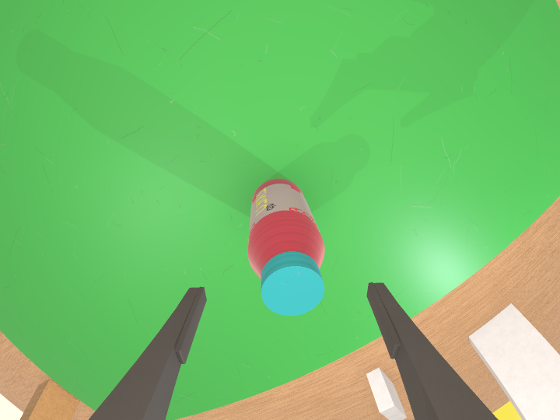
Given 30 centimetres, is the bottle at (285, 248) nearer the camera than that? Yep
distance from camera to the point at (358, 249)? 26.3 centimetres
Looking at this photo, what's the depth of the point at (365, 335)? 30.9 centimetres
Can you tell how far the point at (393, 147) is from the camera? 22.9 centimetres
If I drew a straight line from the bottle at (285, 248) to the point at (365, 335), how long would it be? 23.4 centimetres
How far away from the viewer does the point at (106, 290) sit? 26.5 centimetres
Estimate how far from the lens the point at (162, 176) is. 22.6 centimetres
